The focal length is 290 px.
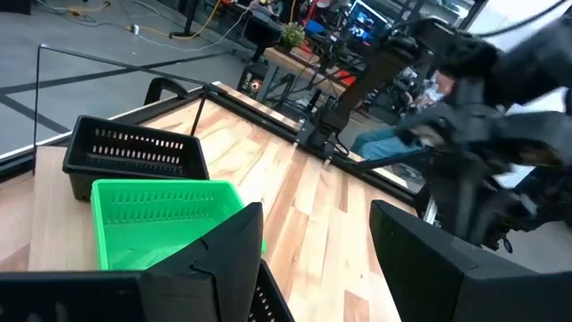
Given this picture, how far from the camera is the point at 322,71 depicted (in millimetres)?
2049

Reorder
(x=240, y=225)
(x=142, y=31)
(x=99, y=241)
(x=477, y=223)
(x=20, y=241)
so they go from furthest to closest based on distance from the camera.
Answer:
1. (x=142, y=31)
2. (x=20, y=241)
3. (x=477, y=223)
4. (x=99, y=241)
5. (x=240, y=225)

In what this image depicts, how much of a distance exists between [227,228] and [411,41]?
59.9 cm

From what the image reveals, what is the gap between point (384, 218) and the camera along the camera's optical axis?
9.1 centimetres

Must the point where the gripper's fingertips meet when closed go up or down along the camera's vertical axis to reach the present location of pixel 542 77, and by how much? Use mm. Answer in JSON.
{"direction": "up", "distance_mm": 101}

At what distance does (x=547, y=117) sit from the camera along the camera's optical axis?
0.851 feet

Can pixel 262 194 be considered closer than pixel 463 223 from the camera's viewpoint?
No

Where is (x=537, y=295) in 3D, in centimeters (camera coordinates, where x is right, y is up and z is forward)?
(3.6, -1.9, 4.2)

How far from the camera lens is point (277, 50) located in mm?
2040

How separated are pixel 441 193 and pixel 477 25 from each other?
4074mm

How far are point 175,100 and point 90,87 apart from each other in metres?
1.884

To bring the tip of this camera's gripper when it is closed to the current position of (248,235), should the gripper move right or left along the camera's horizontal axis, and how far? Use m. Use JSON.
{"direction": "left", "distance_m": 0.021}

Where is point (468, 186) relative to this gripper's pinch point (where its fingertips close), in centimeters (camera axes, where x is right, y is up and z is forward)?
(15.4, -0.2, 15.2)

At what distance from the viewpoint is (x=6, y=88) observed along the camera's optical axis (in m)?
1.735

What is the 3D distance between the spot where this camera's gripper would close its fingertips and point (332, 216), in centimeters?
54.2

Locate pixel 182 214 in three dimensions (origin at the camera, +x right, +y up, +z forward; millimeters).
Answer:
(-131, -62, 356)

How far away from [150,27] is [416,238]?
4406mm

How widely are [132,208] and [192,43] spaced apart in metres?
4.088

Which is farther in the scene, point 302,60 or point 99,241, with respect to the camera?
point 302,60

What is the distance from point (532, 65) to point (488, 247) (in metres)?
0.795

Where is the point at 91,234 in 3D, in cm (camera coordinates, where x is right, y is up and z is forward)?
(-21.7, -7.8, 31.6)

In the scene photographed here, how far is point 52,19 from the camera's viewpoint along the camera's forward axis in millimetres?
2756

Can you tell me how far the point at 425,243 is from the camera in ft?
0.229

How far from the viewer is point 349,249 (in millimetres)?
570

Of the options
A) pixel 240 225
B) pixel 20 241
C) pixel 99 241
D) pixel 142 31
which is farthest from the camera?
pixel 142 31

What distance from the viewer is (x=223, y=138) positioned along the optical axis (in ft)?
2.310

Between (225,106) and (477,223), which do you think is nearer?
(477,223)
